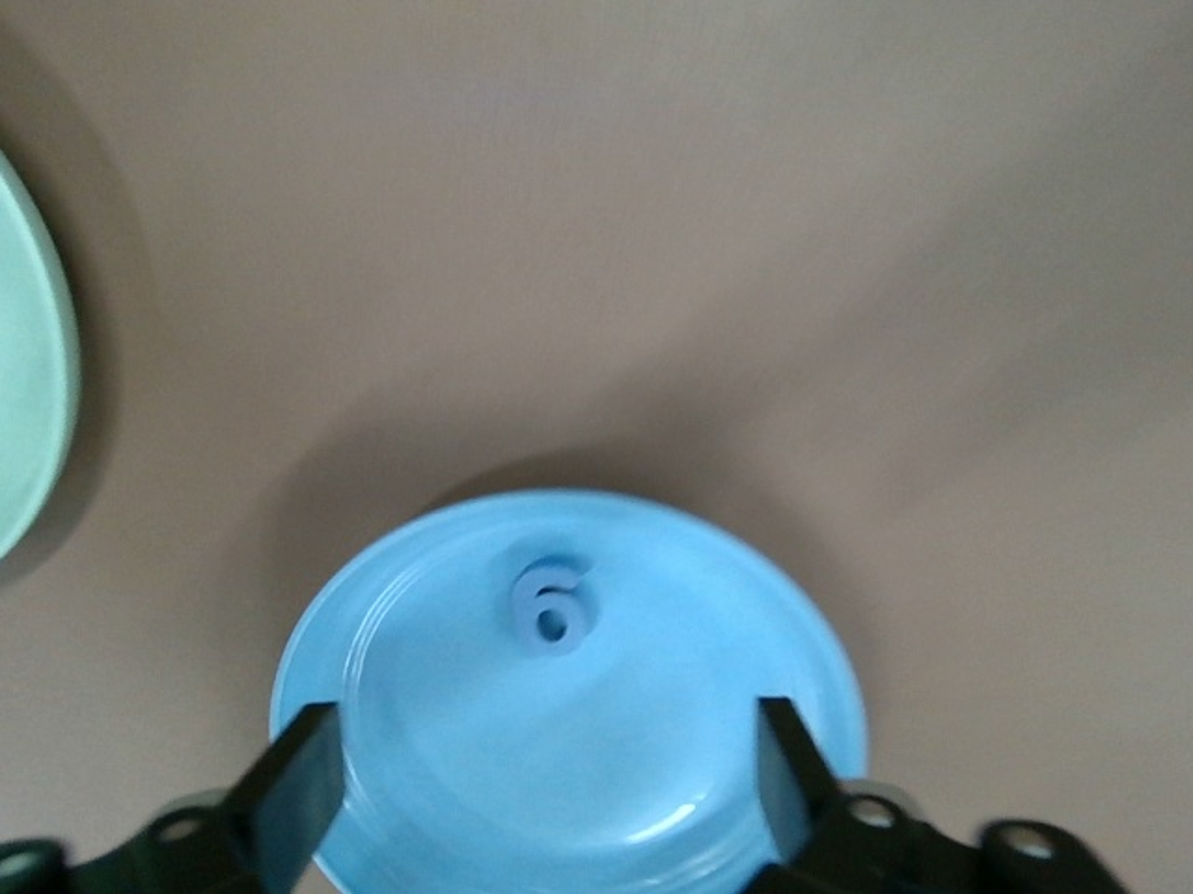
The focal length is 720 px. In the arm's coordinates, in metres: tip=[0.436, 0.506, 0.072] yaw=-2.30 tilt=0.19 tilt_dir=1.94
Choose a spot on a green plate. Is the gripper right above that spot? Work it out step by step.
Green plate: pixel (40, 336)
Where the gripper would land: (584, 573)
Error right in the picture ≈ -0.157 m
Error up in the picture ≈ 0.078 m
Picture right, in the arm's axes = (cos(yaw), sin(yaw)) = (cos(-2.30), sin(-2.30)) = (-0.666, -0.746)
Picture up, in the arm's axes = (-sin(yaw), cos(yaw)) = (0.746, -0.666)
Move = error right * picture right + error up * picture up = -0.157 * (-0.666, -0.746) + 0.078 * (0.746, -0.666) = (0.163, 0.065) m
Target = tip + move = (0.436, 0.506) + (0.163, 0.065) = (0.599, 0.571) m
Length of the move = sqrt(0.163^2 + 0.065^2) = 0.175 m
Lined up (within 0.02 m)? 0.175 >= 0.02, so no
